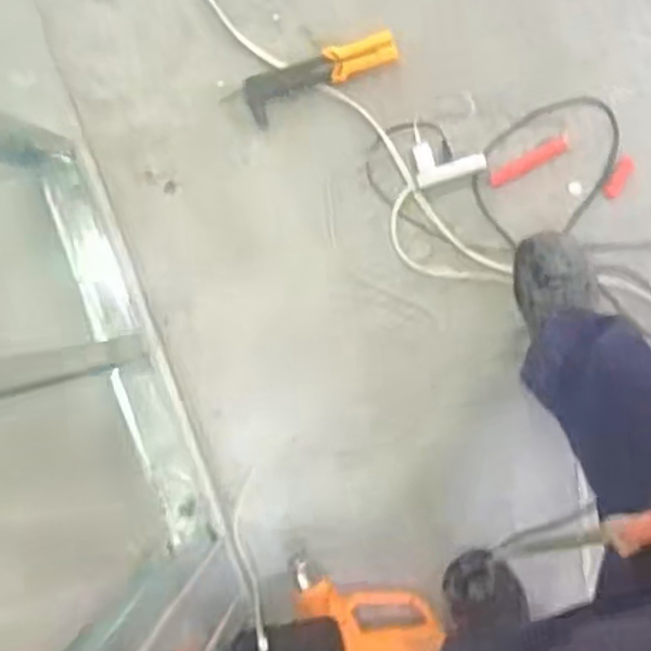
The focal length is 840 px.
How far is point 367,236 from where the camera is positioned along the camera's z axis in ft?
4.641

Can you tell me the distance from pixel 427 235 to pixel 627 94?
0.399 m

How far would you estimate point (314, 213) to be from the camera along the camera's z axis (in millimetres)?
1415

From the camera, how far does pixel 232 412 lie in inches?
57.16

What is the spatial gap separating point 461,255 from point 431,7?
0.415 metres

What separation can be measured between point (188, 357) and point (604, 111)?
81.0 centimetres

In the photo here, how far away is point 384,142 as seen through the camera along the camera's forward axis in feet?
4.530

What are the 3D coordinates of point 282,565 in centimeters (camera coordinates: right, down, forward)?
(-7.0, 38.6, 141.5)

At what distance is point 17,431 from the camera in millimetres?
1462

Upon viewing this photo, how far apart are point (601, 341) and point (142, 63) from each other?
89.9 cm

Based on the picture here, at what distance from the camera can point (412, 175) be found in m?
1.383

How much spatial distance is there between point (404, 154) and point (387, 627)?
0.772 meters

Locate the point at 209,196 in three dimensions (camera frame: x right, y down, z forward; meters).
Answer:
(-0.199, -0.224, 1.432)

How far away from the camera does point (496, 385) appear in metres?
1.426

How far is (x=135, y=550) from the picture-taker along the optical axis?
148.9cm

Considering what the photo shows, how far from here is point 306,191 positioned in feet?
4.634

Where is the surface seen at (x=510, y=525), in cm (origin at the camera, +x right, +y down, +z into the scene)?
(31.1, 32.9, 144.1)

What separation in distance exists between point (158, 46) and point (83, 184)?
27.5 centimetres
